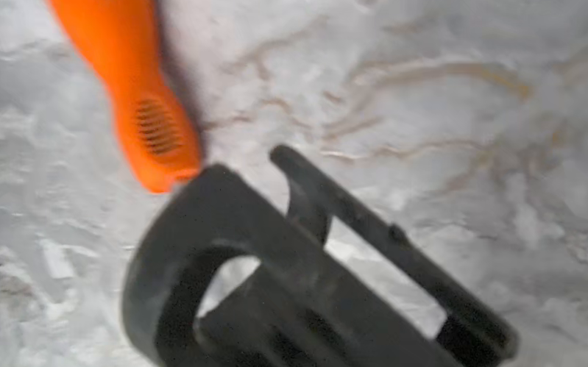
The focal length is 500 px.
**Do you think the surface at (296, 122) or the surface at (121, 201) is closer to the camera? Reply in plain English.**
The surface at (296, 122) is the nearer one.

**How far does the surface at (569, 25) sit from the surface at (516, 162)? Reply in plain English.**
I get 28 mm.

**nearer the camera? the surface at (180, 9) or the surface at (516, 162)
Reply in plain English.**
The surface at (516, 162) sits closer.

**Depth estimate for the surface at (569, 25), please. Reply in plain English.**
About 103 mm from the camera.

